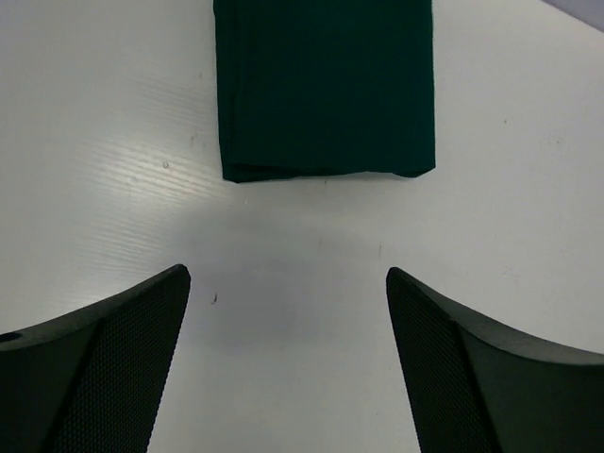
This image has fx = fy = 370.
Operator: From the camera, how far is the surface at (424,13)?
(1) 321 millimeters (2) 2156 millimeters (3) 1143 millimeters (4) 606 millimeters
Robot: (1) 321 millimeters
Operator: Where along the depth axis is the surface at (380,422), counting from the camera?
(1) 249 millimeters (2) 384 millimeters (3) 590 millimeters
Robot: (2) 384 millimeters
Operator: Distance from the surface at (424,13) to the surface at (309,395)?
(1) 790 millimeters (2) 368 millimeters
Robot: (2) 368 millimeters
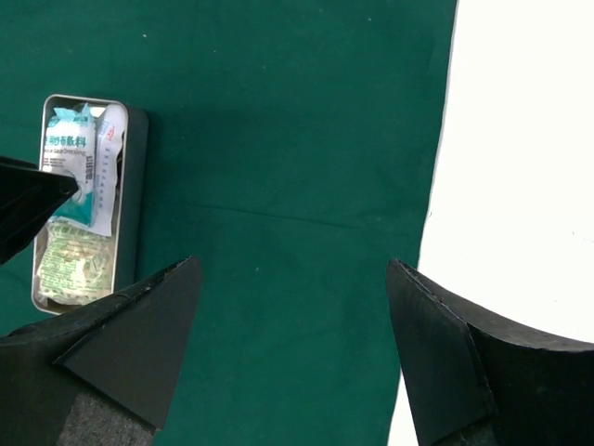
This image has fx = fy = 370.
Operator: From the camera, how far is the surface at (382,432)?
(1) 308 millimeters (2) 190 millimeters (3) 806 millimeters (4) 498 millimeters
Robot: (1) 308 millimeters
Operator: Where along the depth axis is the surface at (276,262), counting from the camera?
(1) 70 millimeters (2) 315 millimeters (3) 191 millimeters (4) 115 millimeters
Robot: (2) 315 millimeters
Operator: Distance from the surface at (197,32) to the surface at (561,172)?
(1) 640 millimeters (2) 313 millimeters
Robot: (2) 313 millimeters
